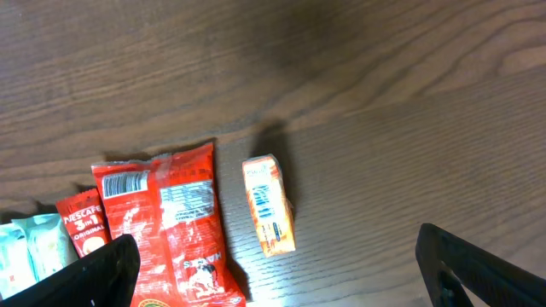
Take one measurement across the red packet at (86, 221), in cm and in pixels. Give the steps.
Actual size ≈ 3.4 cm
Endpoints: (68, 230), (103, 214)
Size in the image = sqrt((103 - 68)^2 + (230 - 214)^2) = 38 px
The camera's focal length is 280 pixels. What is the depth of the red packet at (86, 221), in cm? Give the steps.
Distance from the camera = focal length * actual size / size in the image = 280 * 3.4 / 38 = 25.1 cm
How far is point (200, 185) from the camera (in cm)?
23.6
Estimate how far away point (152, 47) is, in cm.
26.1
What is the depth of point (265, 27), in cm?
25.6
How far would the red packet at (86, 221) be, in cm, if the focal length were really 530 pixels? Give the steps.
Distance from the camera = focal length * actual size / size in the image = 530 * 3.4 / 38 = 47.4 cm
